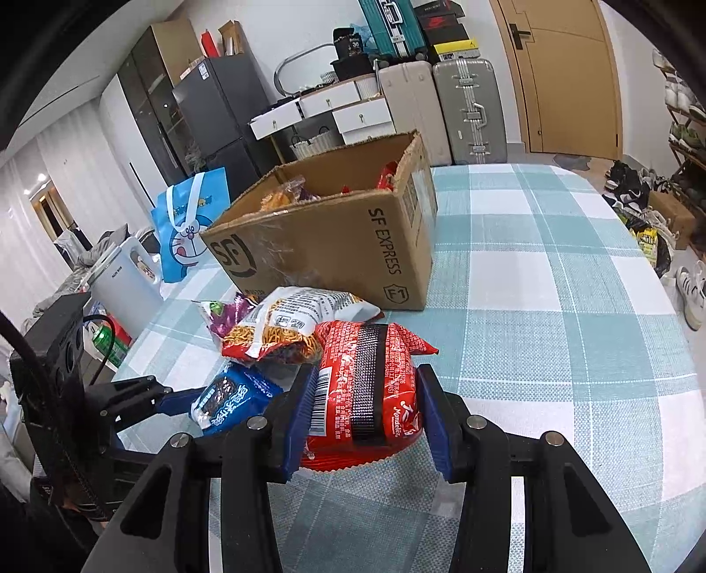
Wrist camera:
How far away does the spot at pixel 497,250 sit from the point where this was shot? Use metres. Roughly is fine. The depth is 0.24 metres.
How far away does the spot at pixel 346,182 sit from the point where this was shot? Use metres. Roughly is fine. The depth is 0.31 metres.
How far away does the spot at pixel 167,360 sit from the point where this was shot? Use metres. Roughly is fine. The depth is 0.28 metres.
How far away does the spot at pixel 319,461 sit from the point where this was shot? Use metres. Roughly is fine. The depth is 0.10 metres.
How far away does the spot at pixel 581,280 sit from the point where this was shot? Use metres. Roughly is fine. The depth is 0.18 metres.
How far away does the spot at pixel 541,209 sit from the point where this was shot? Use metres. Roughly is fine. The depth is 0.26 metres.
